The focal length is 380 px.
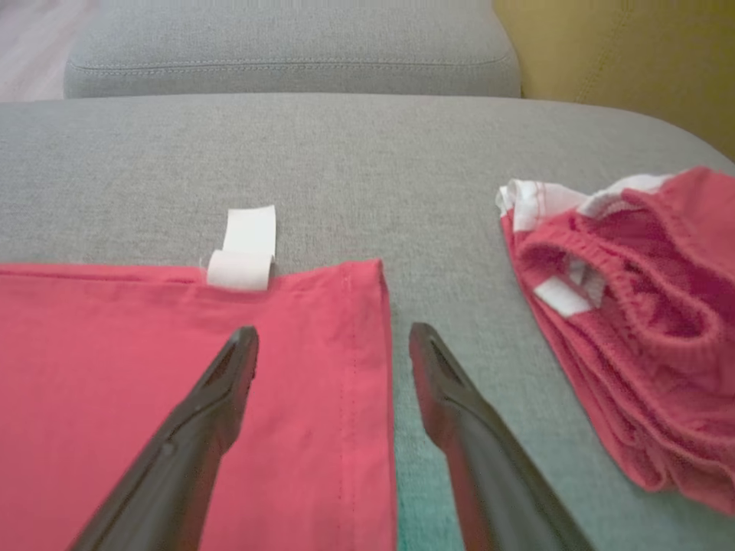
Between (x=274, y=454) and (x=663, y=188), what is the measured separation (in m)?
0.199

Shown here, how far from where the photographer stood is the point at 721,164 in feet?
1.018

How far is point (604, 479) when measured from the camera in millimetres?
137

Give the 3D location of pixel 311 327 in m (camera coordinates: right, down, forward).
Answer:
(-0.023, 0.022, 0.153)

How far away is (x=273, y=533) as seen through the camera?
11.2 centimetres

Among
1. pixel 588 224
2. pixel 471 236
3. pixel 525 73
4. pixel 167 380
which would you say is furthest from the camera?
pixel 525 73

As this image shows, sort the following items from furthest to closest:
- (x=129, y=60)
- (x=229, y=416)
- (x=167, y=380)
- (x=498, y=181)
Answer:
1. (x=129, y=60)
2. (x=498, y=181)
3. (x=167, y=380)
4. (x=229, y=416)

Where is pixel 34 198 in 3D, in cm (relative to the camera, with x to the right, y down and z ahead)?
(-18.1, -4.3, 18.7)

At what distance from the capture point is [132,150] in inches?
8.78

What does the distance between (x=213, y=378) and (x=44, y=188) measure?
0.642 ft

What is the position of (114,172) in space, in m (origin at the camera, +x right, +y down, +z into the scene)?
(-0.145, -0.060, 0.206)

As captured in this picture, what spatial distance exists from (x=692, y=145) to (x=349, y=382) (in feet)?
1.150

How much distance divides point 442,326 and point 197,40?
1.398 ft

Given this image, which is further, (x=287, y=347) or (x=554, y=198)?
(x=554, y=198)

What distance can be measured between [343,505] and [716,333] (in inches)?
5.41

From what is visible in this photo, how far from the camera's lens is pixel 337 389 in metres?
0.140

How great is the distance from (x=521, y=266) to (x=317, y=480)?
0.125 m

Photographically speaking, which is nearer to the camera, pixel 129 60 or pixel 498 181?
pixel 498 181

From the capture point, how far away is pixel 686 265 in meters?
0.153

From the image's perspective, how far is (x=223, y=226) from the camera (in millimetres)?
186

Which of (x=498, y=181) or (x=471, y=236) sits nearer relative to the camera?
(x=471, y=236)

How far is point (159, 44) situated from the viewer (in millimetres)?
402

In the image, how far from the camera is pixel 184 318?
149 mm
